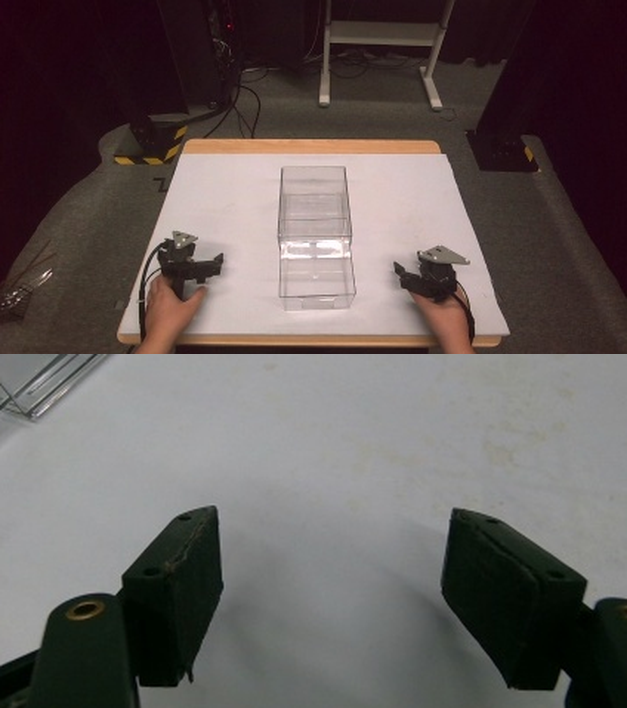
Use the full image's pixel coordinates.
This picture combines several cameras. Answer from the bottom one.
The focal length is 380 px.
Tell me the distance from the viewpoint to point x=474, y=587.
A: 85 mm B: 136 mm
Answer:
A: 85 mm
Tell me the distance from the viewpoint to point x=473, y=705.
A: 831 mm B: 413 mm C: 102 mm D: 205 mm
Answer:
C: 102 mm
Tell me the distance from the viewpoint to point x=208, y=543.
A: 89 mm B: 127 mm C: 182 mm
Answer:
A: 89 mm
